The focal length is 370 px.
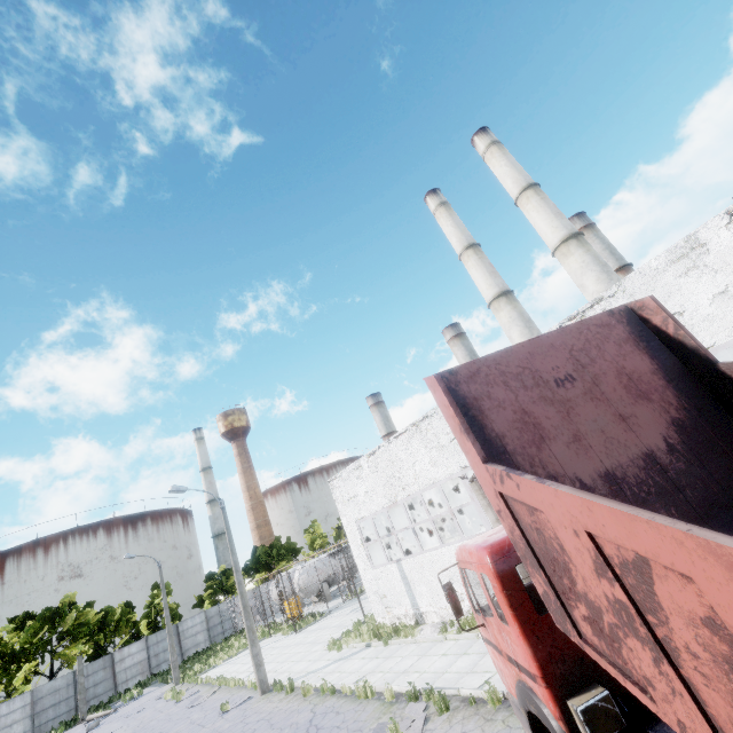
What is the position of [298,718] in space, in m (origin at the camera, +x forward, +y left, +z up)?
(12.51, 2.33, -12.02)

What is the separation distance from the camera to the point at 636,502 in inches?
146

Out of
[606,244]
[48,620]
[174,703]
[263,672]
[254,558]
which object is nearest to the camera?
[263,672]

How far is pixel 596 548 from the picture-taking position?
234 centimetres

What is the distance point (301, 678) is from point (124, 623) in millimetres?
37938

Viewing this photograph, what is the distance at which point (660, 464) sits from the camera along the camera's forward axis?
12.8 feet

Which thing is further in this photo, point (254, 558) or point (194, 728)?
point (254, 558)

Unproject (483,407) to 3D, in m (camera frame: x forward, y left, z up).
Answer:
(4.22, -1.35, -0.47)

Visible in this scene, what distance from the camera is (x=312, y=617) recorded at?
29.2 meters

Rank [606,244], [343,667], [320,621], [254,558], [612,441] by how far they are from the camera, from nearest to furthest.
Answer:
[612,441] → [343,667] → [320,621] → [254,558] → [606,244]

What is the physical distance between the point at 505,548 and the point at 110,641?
54138mm

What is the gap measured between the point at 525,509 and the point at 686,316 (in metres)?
10.0

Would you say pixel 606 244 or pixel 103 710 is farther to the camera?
pixel 606 244

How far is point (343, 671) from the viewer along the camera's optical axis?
15.1 meters

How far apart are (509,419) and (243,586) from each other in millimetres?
19334

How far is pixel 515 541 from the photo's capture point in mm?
3463

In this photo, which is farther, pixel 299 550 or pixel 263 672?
pixel 299 550

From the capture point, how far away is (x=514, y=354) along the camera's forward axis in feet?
15.0

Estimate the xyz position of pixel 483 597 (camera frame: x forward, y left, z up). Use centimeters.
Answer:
(1441, -462, -908)

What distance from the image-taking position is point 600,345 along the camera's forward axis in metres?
4.63

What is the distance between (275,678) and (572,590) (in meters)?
21.7

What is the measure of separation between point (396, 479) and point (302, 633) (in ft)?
56.5

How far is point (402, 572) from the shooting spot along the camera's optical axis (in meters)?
17.6
